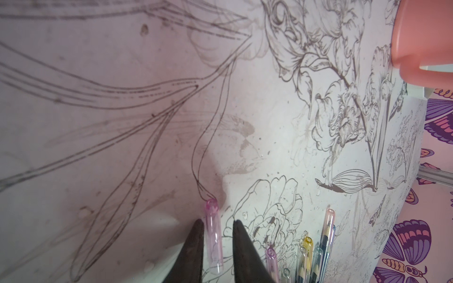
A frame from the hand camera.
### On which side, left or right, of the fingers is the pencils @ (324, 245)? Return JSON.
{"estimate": "right"}

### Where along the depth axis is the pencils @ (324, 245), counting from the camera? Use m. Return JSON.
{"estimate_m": 0.207}

